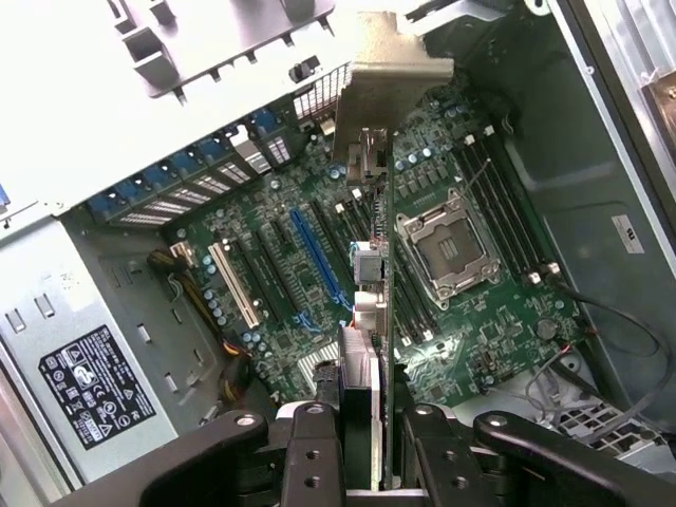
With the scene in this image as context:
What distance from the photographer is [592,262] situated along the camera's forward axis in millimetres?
356

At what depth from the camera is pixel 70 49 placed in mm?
405

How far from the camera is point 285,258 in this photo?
0.398m

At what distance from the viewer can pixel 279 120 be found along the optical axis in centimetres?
28.5

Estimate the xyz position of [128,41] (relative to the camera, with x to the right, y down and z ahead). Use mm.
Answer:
(-185, -193, 365)

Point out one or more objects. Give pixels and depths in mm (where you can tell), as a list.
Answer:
- motherboard (496, 318): 405 mm
- gpu (382, 243)

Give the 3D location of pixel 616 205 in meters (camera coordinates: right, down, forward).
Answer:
(0.198, -0.038, 0.291)

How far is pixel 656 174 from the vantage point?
25.2cm

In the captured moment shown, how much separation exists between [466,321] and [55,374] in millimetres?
335

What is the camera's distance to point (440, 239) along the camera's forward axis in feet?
1.305

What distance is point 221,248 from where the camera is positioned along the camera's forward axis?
38.5 centimetres

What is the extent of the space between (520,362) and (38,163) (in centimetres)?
51.4

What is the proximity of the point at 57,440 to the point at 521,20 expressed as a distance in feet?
1.315

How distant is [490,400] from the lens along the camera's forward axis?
411mm

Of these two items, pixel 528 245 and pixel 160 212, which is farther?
pixel 528 245

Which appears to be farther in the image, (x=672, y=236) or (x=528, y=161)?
(x=528, y=161)

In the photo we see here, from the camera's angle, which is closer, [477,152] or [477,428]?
[477,428]

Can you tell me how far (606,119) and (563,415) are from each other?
0.297 metres
